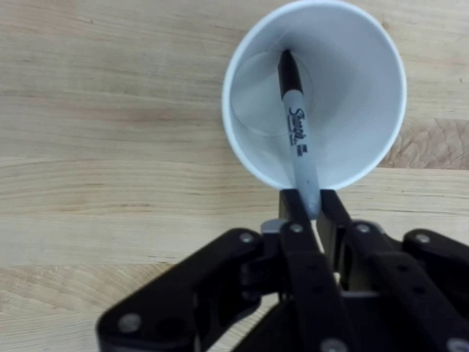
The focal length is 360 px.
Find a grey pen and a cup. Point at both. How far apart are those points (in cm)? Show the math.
Grey pen: at (298, 123), depth ≈ 18.5 cm
Cup: at (360, 79), depth ≈ 19.4 cm
Offset in the image plane ≈ 4.3 cm
Depth offset = 19.4 − 18.5 = 0.9 cm
Straight-line distance = √(offset in the image plane² + depth offset²) = √(4.3² + 0.9²) = 4.4 cm
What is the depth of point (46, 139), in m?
0.253
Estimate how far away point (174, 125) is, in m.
0.263
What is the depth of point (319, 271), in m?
0.096
